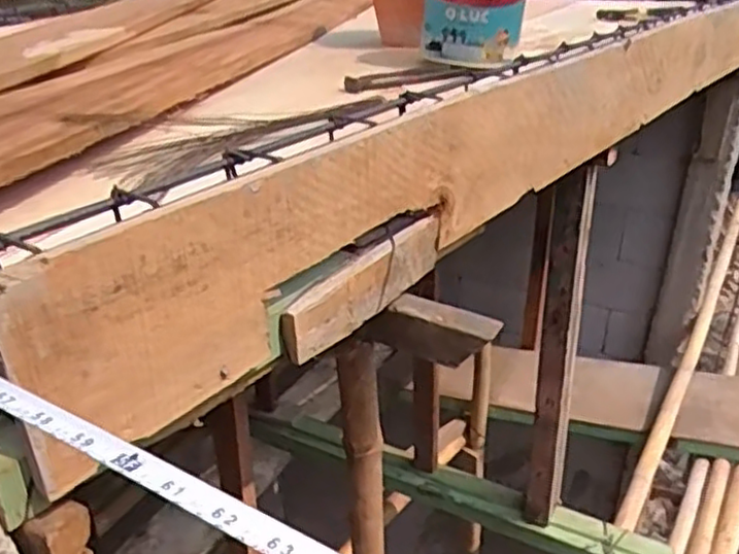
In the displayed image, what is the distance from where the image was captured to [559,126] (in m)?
1.099

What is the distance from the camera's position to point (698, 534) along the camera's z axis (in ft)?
6.447

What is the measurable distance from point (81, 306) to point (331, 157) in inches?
10.86

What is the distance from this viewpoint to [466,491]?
198.9 cm

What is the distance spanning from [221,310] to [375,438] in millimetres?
436

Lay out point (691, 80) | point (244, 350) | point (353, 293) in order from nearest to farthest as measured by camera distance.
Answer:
point (244, 350) < point (353, 293) < point (691, 80)

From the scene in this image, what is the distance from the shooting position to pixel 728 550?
1.937 metres

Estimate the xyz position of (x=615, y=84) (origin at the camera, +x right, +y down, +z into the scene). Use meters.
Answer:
(0.436, -0.340, 1.289)

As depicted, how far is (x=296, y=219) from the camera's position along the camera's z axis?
0.646 m

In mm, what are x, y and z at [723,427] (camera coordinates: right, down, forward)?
(1134, 485, 2322)

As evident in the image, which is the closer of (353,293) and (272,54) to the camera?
(353,293)

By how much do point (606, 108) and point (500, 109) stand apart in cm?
41.1

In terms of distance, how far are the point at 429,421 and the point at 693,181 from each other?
1.461 m

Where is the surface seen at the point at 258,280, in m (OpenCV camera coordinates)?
(-0.096, 0.003, 0.622)

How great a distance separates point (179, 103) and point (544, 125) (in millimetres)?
522

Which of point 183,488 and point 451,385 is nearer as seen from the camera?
point 183,488

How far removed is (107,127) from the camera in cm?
83.2

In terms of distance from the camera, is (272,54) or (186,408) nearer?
(186,408)

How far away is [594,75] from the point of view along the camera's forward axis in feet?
3.920

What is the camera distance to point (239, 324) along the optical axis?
0.607 meters

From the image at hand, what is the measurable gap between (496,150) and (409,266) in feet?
0.728

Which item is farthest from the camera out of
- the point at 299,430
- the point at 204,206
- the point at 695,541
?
the point at 299,430

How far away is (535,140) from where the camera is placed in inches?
40.68
